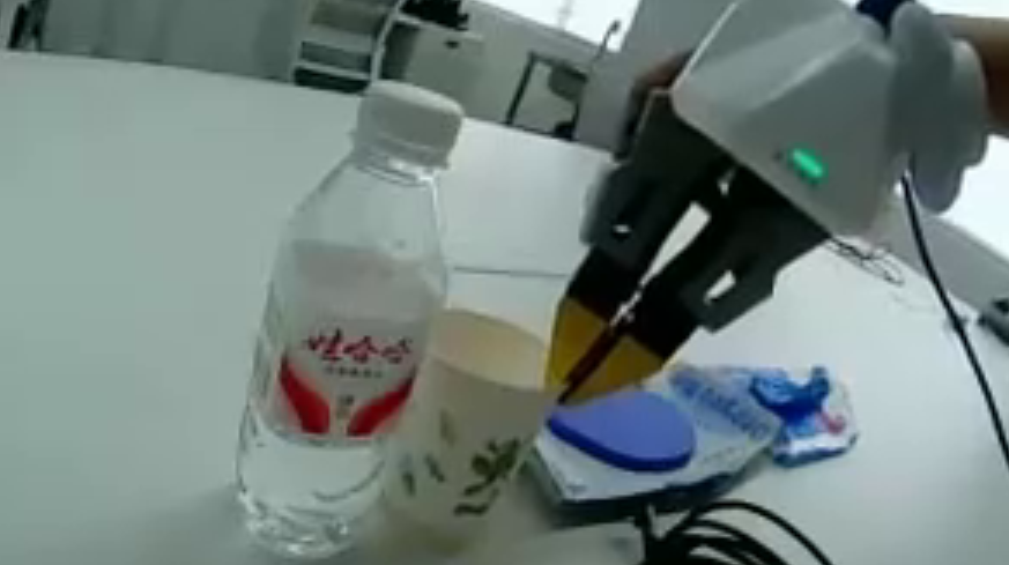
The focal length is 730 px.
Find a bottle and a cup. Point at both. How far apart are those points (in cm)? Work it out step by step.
Bottle: pixel (358, 285), depth ≈ 21.7 cm
Cup: pixel (480, 400), depth ≈ 27.4 cm
Offset across the image ≈ 5.0 cm
Depth offset = 27.4 - 21.7 = 5.7 cm
Distance = √(offset across the image² + depth offset²) = √(5.0² + 5.7²) = 7.6 cm
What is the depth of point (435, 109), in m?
0.205
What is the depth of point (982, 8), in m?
2.176
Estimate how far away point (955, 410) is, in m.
0.822
